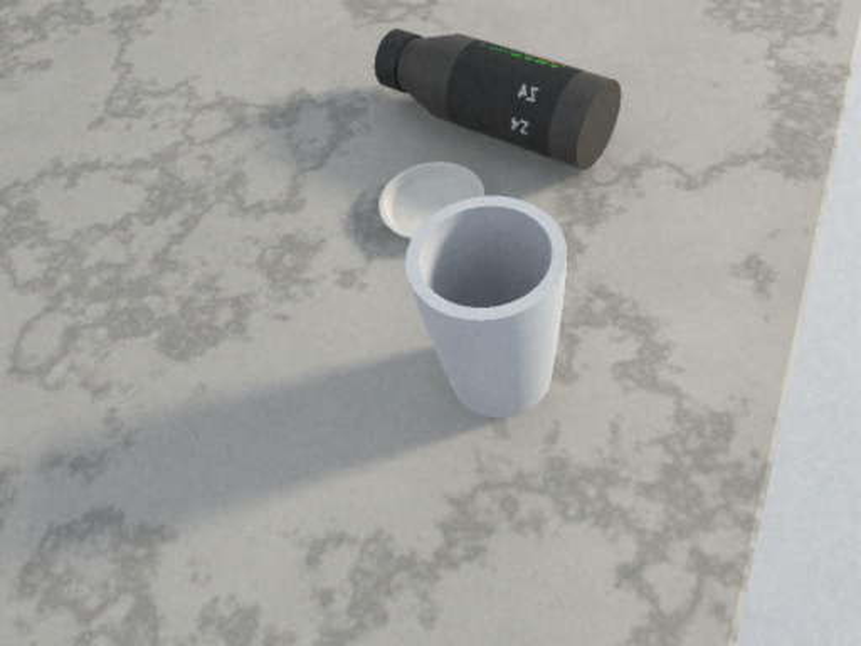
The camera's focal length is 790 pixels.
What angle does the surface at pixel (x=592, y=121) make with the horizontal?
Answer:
89 deg
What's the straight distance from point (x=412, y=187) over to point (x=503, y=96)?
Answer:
6 cm
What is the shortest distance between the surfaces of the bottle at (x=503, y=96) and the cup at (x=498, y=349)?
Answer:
8 cm
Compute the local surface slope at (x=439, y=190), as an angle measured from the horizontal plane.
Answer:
0 deg
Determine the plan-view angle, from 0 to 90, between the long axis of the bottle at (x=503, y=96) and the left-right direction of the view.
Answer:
35 deg
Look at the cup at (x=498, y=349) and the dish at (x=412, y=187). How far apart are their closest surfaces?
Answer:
5 cm
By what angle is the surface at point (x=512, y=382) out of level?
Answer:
84 deg
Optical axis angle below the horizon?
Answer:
53 deg
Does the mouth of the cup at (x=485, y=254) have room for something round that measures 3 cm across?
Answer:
Yes
